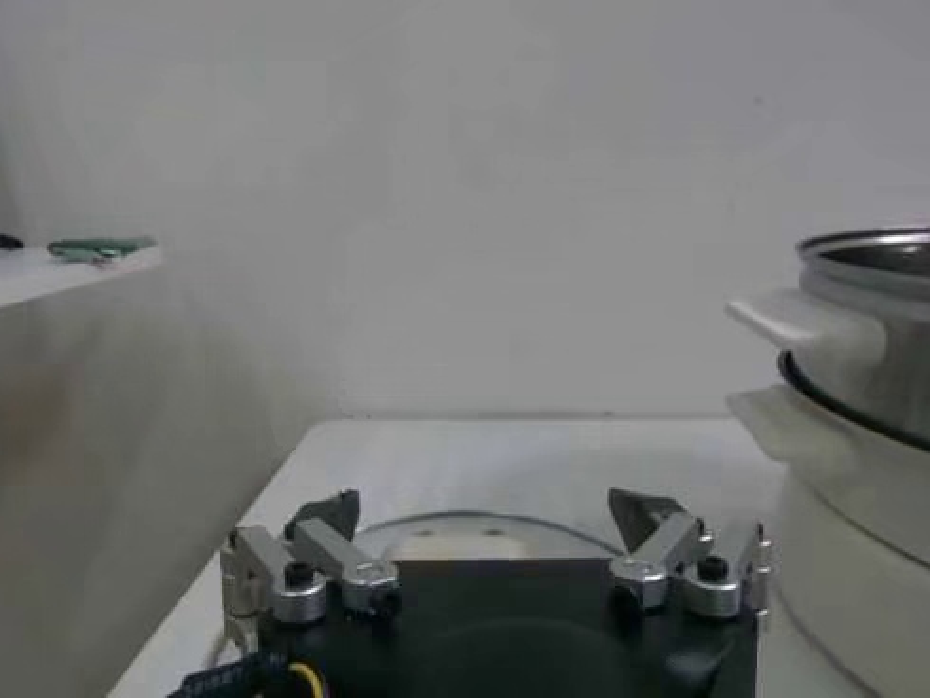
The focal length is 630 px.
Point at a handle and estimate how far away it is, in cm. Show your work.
Pixel: (786, 315)
Endpoints: (735, 299), (883, 353)
Size in the image = sqrt((883 - 735)^2 + (353 - 299)^2) = 158 px
Real size ≈ 8.0 cm
Depth = focal length * real size / size in the image = 630 * 8.0 / 158 = 31.9 cm
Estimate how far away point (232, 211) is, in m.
0.666
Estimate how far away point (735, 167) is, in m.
0.606
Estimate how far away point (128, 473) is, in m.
0.757
